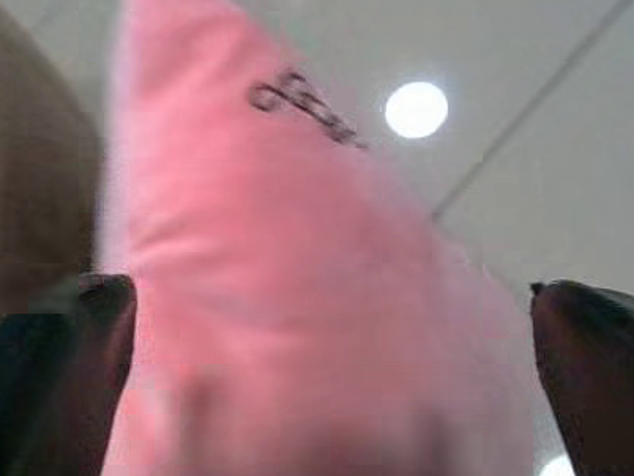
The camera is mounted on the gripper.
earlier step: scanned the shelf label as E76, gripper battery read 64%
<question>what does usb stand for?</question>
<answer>universal serial bus</answer>
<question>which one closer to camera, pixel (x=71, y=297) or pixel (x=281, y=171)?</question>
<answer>pixel (x=71, y=297)</answer>
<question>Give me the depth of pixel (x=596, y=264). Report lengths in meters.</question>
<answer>0.503 m</answer>
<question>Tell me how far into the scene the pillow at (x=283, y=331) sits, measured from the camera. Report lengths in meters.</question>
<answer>0.180 m</answer>
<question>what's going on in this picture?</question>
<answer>a blurry close-up of a soft pink pillow-like thing with dark curly markings, between two dark gripper fingers over a pale tiled surface.</answer>
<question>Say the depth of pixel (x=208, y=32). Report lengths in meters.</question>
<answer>0.212 m</answer>
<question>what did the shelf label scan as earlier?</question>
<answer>the shelf label scanned as E76.</answer>
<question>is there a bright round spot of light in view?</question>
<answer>yes, there's a bright round white spot in view.</answer>
